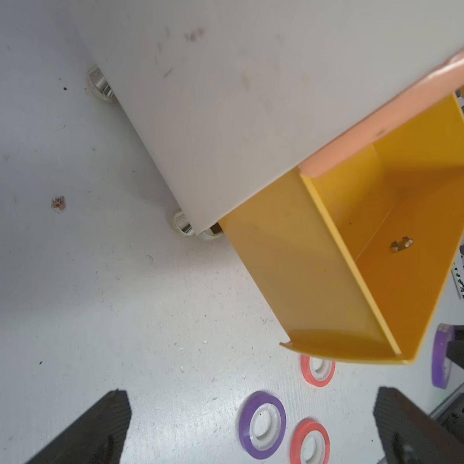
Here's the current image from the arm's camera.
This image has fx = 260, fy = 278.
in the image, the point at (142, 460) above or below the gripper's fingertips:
Below
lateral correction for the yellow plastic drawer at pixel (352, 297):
Right
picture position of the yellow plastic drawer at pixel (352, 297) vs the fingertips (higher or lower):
Higher
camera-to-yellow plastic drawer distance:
0.11 metres
